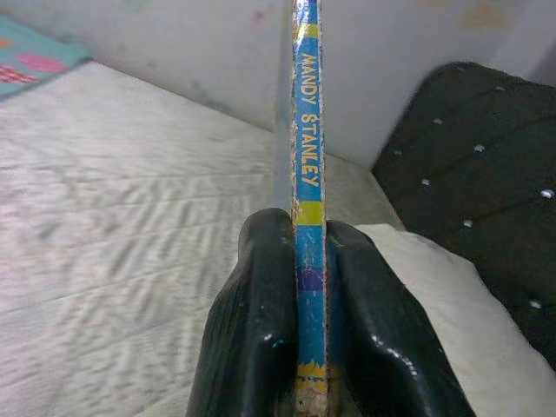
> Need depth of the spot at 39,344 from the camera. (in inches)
17.1 inches
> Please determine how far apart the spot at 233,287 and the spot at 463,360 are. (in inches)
22.0 inches
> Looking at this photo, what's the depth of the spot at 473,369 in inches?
19.7 inches
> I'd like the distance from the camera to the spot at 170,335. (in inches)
20.2 inches
